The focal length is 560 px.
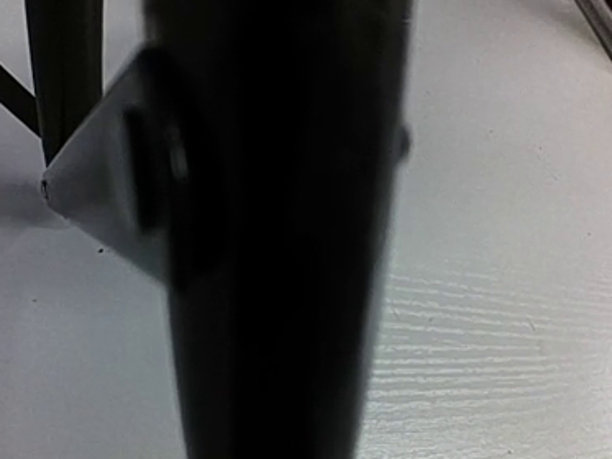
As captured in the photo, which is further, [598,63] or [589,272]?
[598,63]

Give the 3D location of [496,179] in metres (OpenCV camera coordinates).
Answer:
(0.088, -0.023, 0.248)

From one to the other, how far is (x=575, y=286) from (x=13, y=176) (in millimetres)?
232

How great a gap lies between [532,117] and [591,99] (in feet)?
0.23

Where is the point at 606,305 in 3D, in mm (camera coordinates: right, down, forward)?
(135, 33, 226)

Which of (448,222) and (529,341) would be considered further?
(448,222)

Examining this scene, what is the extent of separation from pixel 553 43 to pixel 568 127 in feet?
0.29

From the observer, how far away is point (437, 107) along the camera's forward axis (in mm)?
265

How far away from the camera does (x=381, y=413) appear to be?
17.2cm

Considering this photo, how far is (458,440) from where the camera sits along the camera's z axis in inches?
6.84

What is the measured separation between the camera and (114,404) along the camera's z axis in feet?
0.49

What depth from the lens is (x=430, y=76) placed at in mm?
278

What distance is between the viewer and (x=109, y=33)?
23.7 cm

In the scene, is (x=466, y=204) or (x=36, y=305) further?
(x=466, y=204)

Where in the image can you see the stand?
(269, 194)

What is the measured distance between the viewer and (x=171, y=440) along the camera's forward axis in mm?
150

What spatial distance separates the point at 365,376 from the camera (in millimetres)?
172

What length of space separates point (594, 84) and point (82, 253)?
32.6 centimetres
